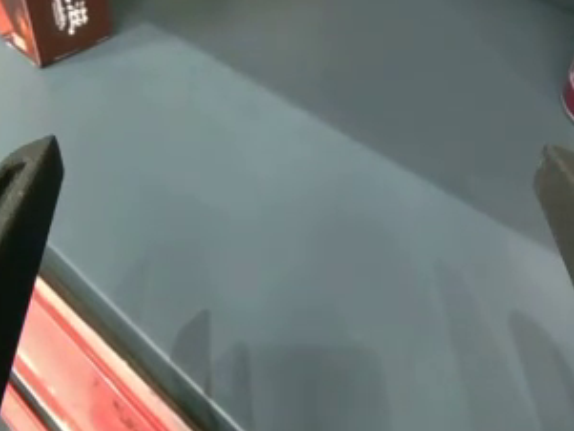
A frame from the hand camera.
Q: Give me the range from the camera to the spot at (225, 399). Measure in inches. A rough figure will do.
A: 8 in
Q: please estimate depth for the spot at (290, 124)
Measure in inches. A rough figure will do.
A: 11 in
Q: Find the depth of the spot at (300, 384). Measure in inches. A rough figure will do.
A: 8 in
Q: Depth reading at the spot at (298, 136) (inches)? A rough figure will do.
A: 11 in
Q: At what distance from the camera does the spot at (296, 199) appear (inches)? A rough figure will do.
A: 10 in
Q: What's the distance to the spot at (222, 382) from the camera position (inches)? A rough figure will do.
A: 8 in
